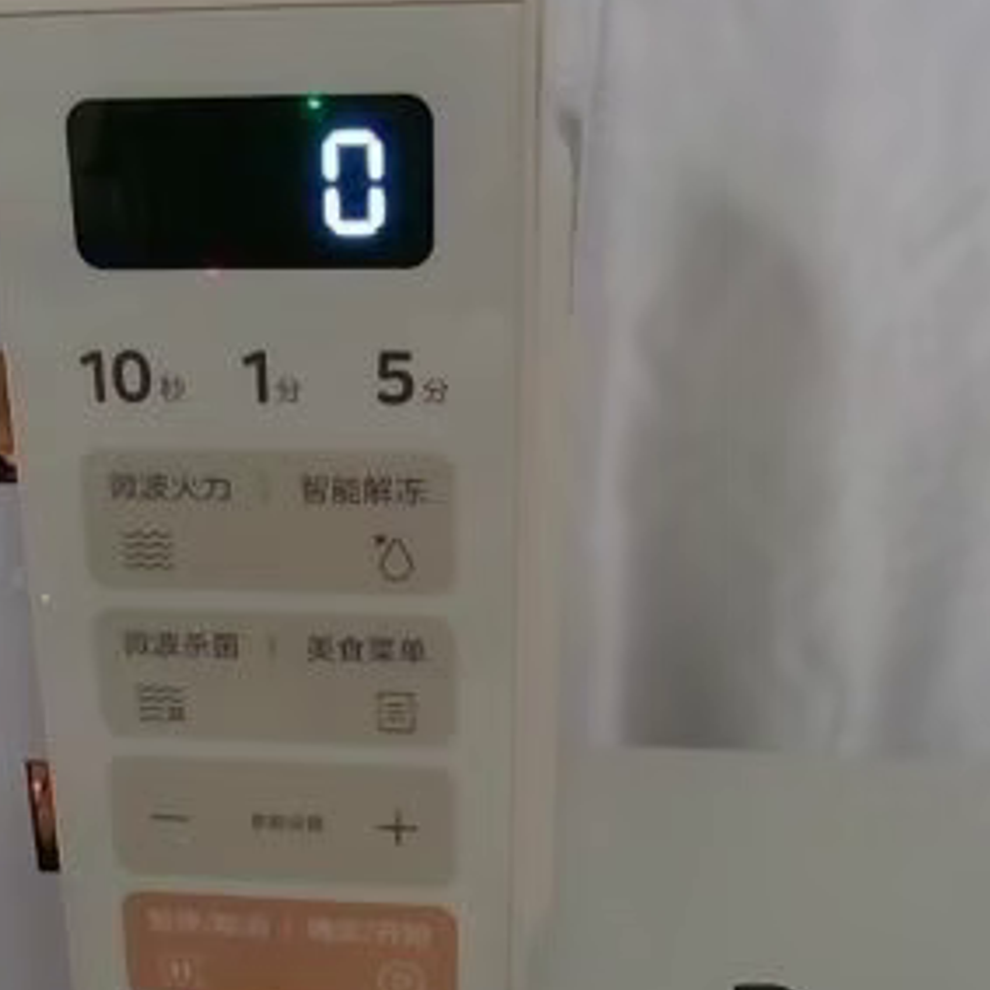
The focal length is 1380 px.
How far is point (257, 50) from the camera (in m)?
0.19
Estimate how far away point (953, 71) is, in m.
0.50
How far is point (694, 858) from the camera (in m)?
0.43
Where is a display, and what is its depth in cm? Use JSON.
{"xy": [208, 180], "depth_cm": 19.7}
